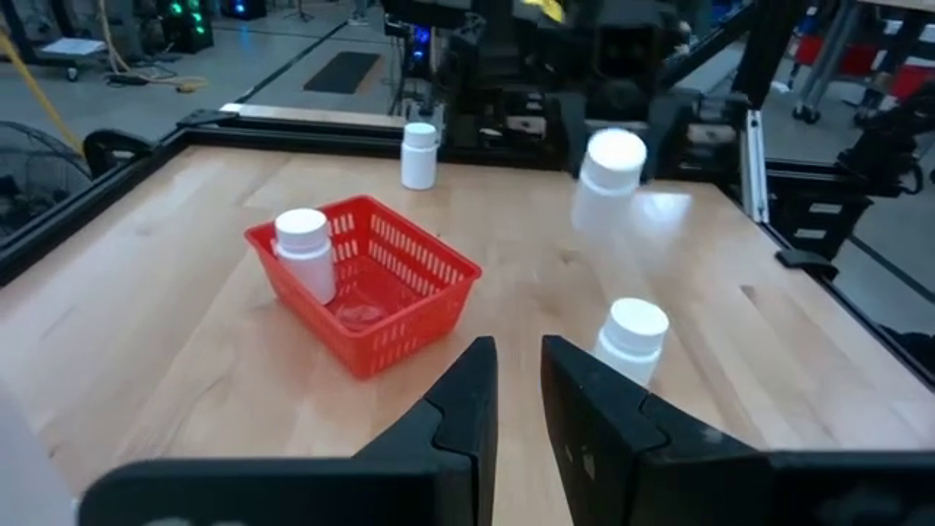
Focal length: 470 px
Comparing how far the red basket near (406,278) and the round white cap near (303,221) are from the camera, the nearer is the round white cap.
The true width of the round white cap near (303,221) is 1.4 in.
